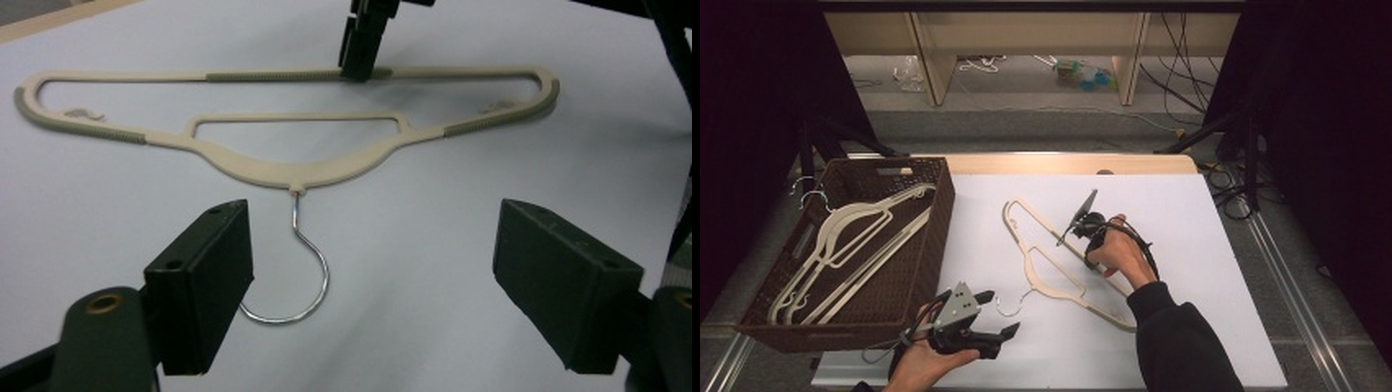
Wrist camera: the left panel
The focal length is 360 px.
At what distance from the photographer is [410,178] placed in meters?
0.223

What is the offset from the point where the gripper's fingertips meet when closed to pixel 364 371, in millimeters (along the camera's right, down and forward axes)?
(-2, 66, 35)

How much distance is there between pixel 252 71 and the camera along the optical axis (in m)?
0.290

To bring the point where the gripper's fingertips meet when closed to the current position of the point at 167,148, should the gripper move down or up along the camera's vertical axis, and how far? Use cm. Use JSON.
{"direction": "up", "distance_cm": 3.9}

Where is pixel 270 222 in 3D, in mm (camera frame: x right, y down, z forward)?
(-42, 15, 197)

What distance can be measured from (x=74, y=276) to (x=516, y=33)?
0.416m

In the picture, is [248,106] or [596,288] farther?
[248,106]

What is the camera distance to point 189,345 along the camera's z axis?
69 millimetres

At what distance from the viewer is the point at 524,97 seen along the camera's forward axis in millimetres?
289

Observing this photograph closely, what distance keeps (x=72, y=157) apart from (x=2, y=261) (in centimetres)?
7.4

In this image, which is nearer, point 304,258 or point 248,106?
point 304,258

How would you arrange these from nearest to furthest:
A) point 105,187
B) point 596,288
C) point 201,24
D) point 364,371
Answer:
point 596,288
point 364,371
point 105,187
point 201,24

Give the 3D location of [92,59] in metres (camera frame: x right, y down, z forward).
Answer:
(-0.213, -0.114, 0.294)

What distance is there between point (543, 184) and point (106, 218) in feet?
0.858

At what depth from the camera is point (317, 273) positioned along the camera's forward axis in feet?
0.584

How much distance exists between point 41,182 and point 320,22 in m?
0.274

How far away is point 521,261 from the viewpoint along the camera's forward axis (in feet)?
0.285

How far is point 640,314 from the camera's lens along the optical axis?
6.3 centimetres

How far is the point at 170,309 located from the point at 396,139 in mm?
201

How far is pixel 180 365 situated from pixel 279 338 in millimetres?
91

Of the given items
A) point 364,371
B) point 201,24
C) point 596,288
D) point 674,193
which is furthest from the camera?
point 201,24

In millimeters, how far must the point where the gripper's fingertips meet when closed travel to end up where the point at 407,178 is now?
115

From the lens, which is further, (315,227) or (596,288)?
(315,227)

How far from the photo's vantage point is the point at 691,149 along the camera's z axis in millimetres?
256

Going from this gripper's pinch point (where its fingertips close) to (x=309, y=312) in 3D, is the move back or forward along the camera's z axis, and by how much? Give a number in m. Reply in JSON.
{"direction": "forward", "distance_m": 0.050}

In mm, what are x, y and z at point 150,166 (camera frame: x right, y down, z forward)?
(-122, -19, 220)

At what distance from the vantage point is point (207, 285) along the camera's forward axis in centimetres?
7.3
